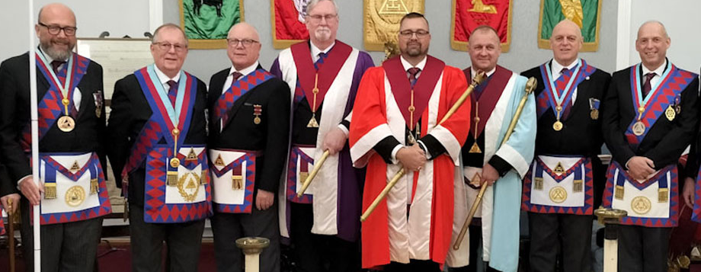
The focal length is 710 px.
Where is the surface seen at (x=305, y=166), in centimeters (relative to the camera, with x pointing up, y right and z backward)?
(-15, -22, -356)

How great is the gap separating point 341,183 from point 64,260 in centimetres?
131

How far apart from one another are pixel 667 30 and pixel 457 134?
3062mm

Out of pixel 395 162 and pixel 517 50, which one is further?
pixel 517 50

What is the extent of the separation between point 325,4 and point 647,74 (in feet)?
5.30

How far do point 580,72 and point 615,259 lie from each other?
1.64 meters

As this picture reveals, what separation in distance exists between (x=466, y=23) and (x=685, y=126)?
8.12ft

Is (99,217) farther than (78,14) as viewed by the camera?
No

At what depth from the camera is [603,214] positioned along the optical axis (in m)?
2.06

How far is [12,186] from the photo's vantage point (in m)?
3.07

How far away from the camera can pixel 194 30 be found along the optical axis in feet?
18.2

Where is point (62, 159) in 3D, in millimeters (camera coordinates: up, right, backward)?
(-101, -1229, -3133)

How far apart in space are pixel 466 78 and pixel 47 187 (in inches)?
78.5

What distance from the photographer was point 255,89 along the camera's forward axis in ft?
11.4

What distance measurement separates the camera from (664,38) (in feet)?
10.8

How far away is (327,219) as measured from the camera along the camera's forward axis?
3500 millimetres

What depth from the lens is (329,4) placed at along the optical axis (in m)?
3.60

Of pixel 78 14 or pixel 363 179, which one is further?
pixel 78 14

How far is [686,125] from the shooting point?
3220 mm

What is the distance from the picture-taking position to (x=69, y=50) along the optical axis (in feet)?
10.6

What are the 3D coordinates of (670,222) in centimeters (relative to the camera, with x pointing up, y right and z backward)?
(-41, 152, -330)
